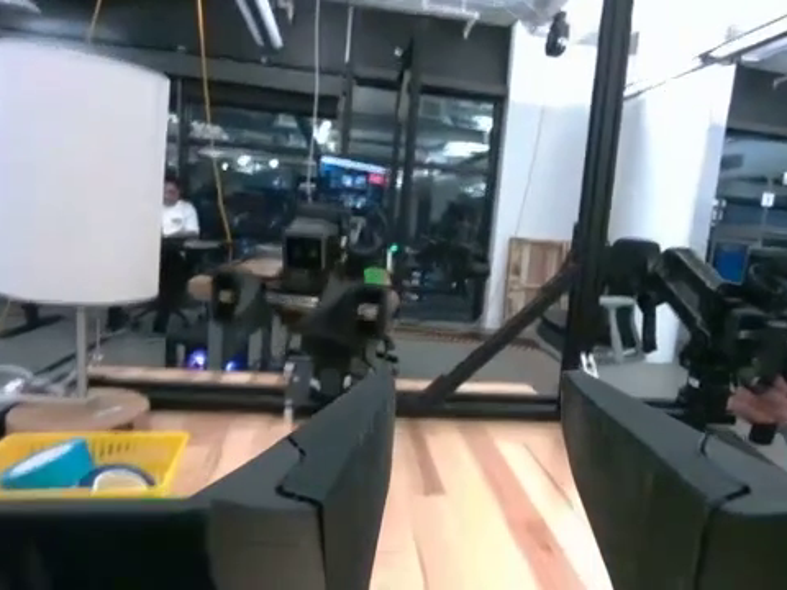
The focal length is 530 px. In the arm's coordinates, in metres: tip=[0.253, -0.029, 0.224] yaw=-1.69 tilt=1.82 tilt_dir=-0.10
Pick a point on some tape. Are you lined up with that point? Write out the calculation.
Tape: pixel (56, 467)
Going straight down, the gripper lands: below the picture
Gap right in the picture ≈ -0.294 m
Gap up in the picture ≈ 0.291 m
Picture right, in the arm's axes = (cos(yaw), sin(yaw)) = (cos(-1.69), sin(-1.69)) = (-0.119, -0.993)
Picture up, in the arm's axes = (-sin(yaw), cos(yaw)) = (0.993, -0.119)
Move = gap right * picture right + gap up * picture up = -0.294 * (-0.119, -0.993) + 0.291 * (0.993, -0.119) = (0.324, 0.257) m
Goal = tip + move = (0.253, -0.029) + (0.324, 0.257) = (0.577, 0.228) m
Distance to move = sqrt(0.324^2 + 0.257^2) = 0.414 m
Lined up (within 0.02 m)? 0.414 >= 0.02, so no
